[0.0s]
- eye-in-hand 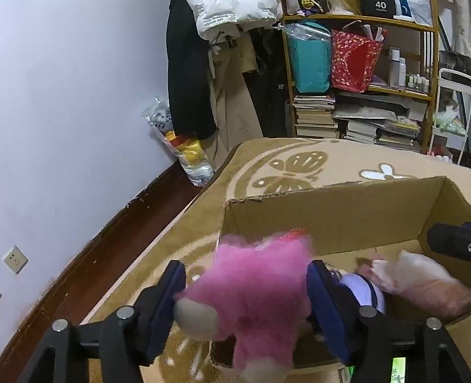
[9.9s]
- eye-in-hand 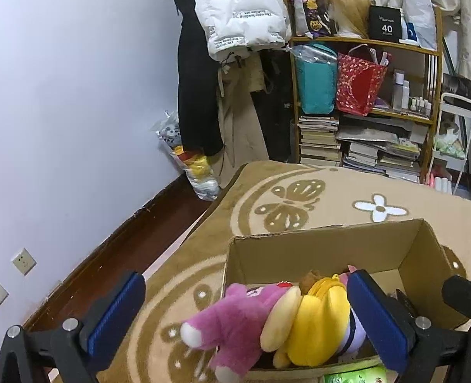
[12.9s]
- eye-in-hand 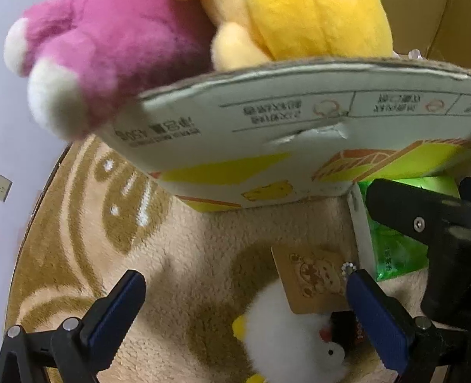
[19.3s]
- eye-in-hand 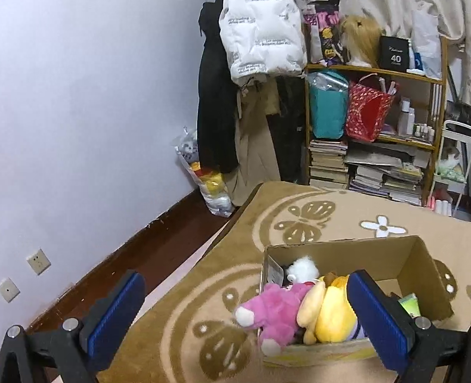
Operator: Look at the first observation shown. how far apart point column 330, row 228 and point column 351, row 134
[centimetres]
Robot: approximately 95.6 centimeters
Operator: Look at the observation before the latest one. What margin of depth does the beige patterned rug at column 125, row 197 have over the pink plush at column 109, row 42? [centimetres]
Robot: approximately 14.9 centimeters
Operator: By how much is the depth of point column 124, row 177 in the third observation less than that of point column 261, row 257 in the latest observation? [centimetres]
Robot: 26.5 centimeters
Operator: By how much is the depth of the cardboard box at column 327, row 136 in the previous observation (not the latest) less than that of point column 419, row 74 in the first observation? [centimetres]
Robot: 75.6 centimeters
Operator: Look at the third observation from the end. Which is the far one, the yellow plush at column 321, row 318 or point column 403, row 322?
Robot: the yellow plush at column 321, row 318
